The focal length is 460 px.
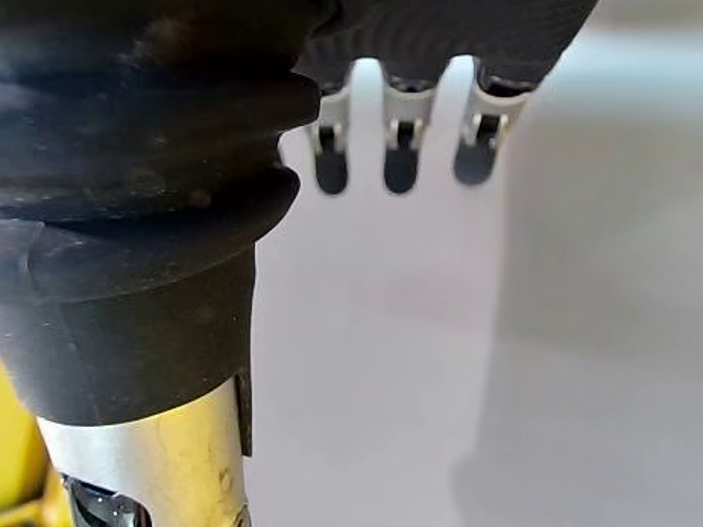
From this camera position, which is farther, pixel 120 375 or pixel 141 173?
pixel 120 375

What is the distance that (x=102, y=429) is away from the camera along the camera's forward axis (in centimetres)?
8.9

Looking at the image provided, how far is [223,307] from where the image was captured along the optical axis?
0.283 ft

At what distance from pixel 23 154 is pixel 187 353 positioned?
46 mm

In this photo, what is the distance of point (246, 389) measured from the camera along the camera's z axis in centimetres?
10.3

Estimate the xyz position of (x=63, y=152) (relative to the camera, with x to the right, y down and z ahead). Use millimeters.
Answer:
(-34, -13, 52)

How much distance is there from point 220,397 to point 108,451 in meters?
0.02

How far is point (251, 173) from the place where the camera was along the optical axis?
73 mm

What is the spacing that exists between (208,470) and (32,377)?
0.04 m

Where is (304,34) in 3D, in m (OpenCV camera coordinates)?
(-0.007, -0.034, 0.067)

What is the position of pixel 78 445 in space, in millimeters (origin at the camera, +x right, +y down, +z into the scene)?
(-53, 36, 90)

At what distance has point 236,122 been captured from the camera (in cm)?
6.1

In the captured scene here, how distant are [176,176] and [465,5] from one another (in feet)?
0.19

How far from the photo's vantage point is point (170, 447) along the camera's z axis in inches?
3.71

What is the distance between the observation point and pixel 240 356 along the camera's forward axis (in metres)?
0.10

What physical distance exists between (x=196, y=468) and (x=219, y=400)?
0.01m

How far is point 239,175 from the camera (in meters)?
0.07

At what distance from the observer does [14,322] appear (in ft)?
0.23

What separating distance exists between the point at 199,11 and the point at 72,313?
0.05 m

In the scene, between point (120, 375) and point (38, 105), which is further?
point (120, 375)

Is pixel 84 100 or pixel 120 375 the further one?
pixel 120 375
